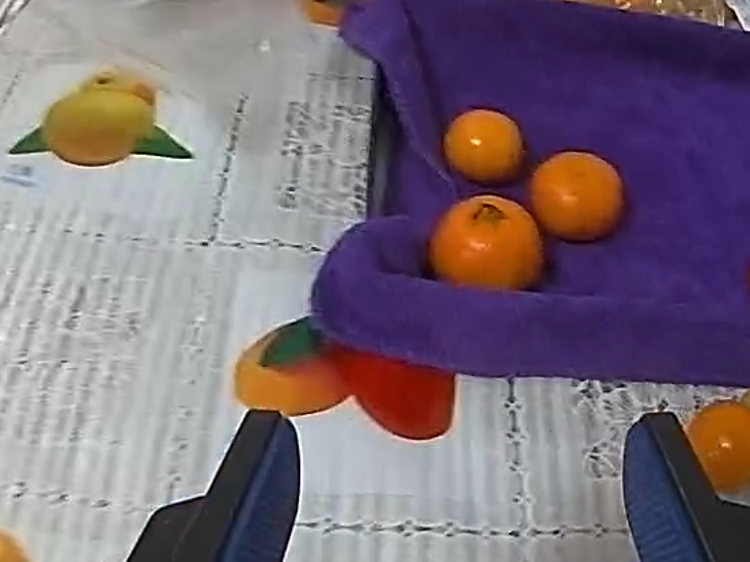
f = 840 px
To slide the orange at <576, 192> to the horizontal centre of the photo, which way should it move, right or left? left
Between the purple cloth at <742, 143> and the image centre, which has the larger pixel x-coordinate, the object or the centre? the object
